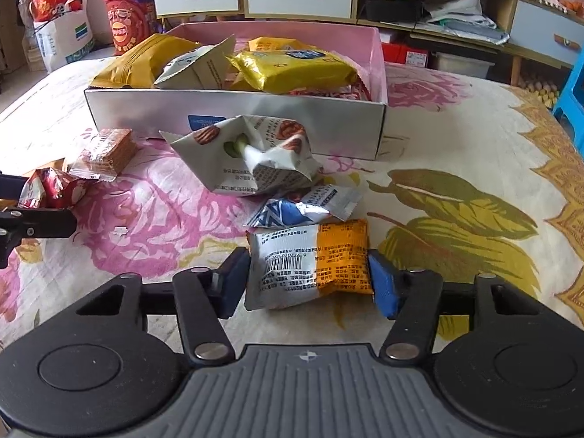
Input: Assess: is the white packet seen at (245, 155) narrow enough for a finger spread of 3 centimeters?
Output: no
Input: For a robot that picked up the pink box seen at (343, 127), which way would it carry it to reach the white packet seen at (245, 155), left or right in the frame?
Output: left
